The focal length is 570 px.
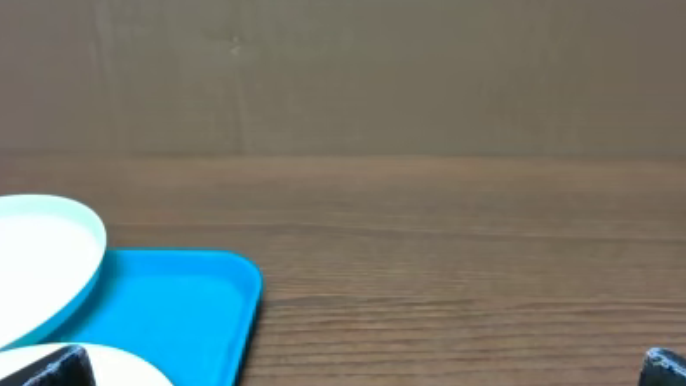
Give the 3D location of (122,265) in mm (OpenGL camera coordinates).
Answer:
(-168, -55, -438)

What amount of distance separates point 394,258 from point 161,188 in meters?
0.262

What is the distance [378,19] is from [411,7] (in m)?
0.035

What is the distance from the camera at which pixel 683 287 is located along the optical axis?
1.326ft

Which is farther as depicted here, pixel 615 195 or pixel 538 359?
pixel 615 195

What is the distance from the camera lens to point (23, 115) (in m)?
0.660

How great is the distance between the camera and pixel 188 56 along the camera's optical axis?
0.607 m

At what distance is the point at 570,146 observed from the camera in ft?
2.003

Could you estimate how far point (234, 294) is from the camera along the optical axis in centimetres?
41.0

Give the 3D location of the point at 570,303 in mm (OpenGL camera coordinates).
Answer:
(160, -77, -393)

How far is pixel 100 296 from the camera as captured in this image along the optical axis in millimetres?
412

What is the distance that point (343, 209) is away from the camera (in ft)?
1.725

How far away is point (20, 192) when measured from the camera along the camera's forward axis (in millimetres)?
579

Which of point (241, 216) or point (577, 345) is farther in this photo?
point (241, 216)

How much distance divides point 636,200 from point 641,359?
0.723ft

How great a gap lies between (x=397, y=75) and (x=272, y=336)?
12.81 inches

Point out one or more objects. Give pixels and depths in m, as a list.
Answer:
- cardboard wall (368, 2): 0.562 m

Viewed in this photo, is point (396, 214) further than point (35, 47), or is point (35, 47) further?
point (35, 47)
